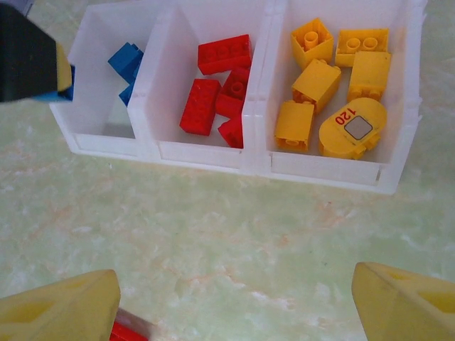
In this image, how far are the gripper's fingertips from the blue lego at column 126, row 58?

352 millimetres

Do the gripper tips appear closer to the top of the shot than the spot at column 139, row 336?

yes

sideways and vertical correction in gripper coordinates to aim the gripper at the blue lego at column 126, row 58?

left by 137 millimetres; up by 55 millimetres

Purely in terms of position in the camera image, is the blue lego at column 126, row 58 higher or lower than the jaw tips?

higher

